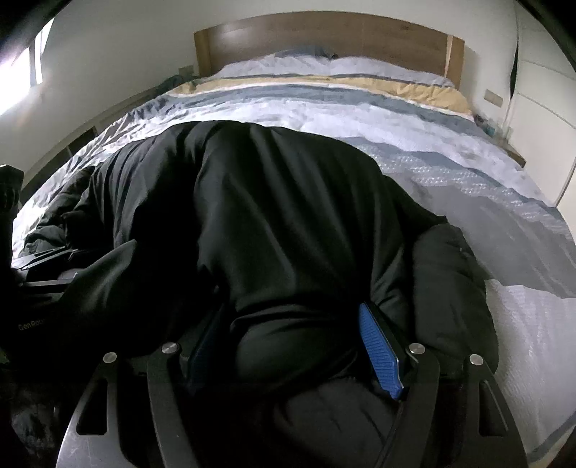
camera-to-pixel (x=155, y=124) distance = 23 inches
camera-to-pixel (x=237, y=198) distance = 5 inches
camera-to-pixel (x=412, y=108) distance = 23 inches
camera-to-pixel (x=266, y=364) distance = 4 inches
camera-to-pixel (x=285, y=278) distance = 4 inches
